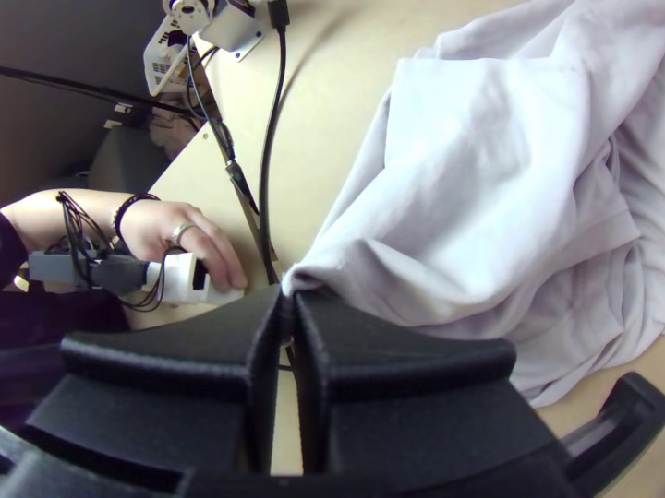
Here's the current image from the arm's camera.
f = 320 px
(1) If you measured straight from pixel (128, 82) to pixel (78, 34) with a ruler, what would you get in millimeters? Leave out the unit.
Solution: 466
(2) If you measured straight from pixel (31, 89) to pixel (159, 148) with a ruler, what would you get in millimeters? Leave out the unit.
Solution: 968
(3) If you measured straight from pixel (296, 57) to pixel (211, 165) with a ruler, what would you get in millimeters? Leave out the unit.
Solution: 168
(4) How much distance separates the camera from pixel (97, 171) in millimeters? Leave out the unit.
Solution: 1654
(5) Give me the range from the camera to pixel (159, 148). Use millimeters. Leave out the unit.
Solution: 1772
